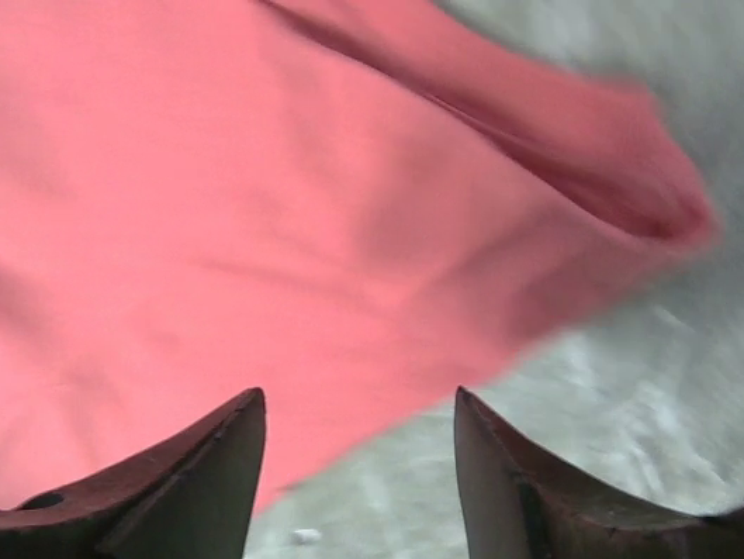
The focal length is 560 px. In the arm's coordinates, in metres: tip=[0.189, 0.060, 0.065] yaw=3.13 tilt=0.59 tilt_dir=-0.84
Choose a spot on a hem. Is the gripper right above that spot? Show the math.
Hem: at (476, 378)
Spot straight below the gripper: (425, 327)
Offset right in the image ≈ 0.018 m
Offset up in the image ≈ -0.016 m
Image right, in the arm's axes = (cos(yaw), sin(yaw)) = (cos(3.13), sin(3.13)) = (-1.000, 0.012)
Image up, in the arm's axes = (-sin(yaw), cos(yaw)) = (-0.012, -1.000)
Move = offset right · image right + offset up · image up = 0.018 · (-1.000, 0.012) + (-0.016) · (-0.012, -1.000) = (-0.018, 0.016) m
Goal = tip + move = (0.189, 0.060) + (-0.018, 0.016) = (0.171, 0.076) m
Length of the move = √((-0.018)² + 0.016²) = 0.024 m
Lined up (within 0.02 m)? 0.024 ≥ 0.02, so no
